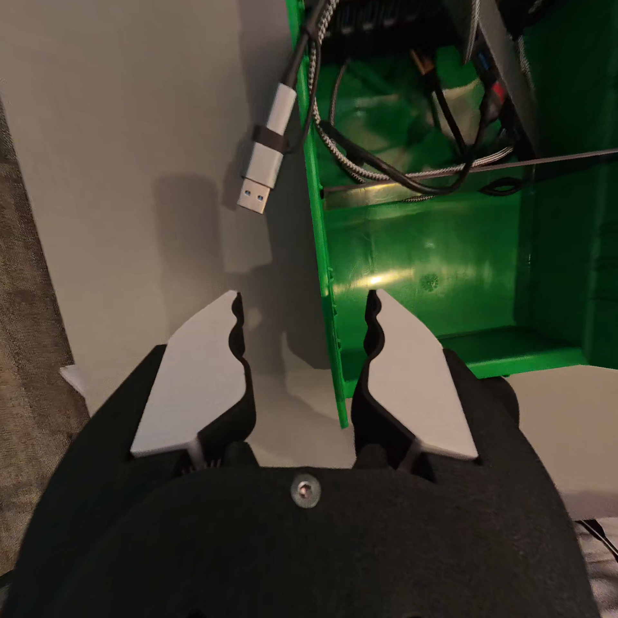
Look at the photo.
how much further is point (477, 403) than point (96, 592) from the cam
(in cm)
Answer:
3.3 cm
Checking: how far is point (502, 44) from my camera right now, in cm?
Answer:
14.9 cm
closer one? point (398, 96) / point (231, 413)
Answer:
Point (231, 413)
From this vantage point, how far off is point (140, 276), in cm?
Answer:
22.9 cm
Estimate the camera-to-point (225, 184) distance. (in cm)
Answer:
21.6 cm
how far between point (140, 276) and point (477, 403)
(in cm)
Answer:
25.6 cm
